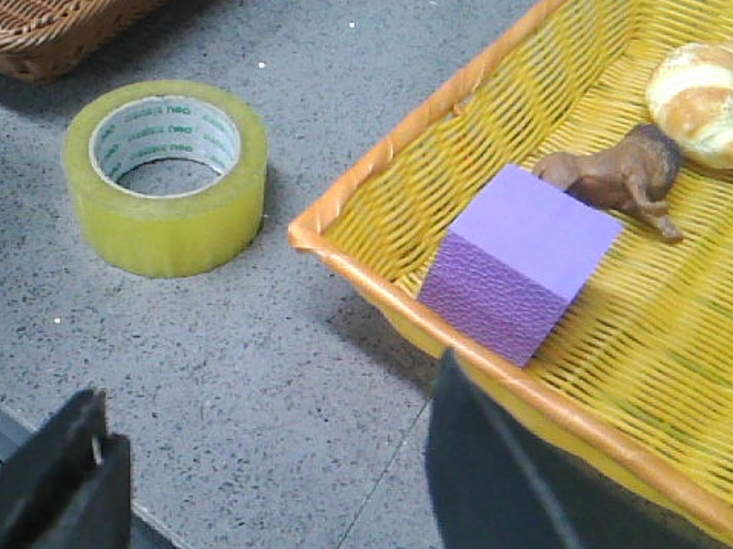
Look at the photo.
Input: Quick one, camera's view: which side of the yellow tape roll located at x=174, y=235 is closer to the gripper, right or left?
Output: Right.
Input: If a robot correctly reported which side of the purple block located at x=525, y=246 the bread roll located at x=701, y=89 is on, what did it report, left or right?
Output: Right.
Input: To place a cup beside the yellow tape roll located at x=174, y=235 on the side away from the bread roll located at x=701, y=89, should it go right or left of the yellow tape roll located at x=174, y=235 in the image?
Output: Left.
Input: If y grows downward from the top of the photo, does the yellow tape roll located at x=174, y=235 have a bigger y than the bread roll located at x=701, y=89?
Output: Yes.
